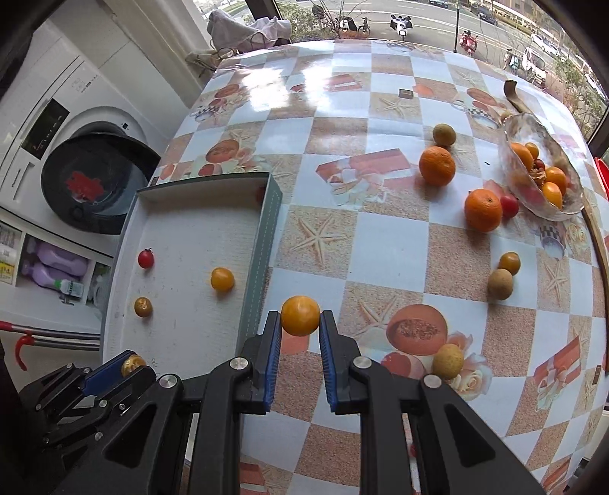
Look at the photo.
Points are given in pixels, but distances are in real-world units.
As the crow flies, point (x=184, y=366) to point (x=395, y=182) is 27.5 centimetres.
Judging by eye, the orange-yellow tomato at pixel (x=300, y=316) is 11.7 centimetres from the camera.
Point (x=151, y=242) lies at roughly 26.1 centimetres from the camera.
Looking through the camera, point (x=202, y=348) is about 20.1 centimetres away.
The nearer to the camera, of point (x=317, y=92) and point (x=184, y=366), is point (x=184, y=366).
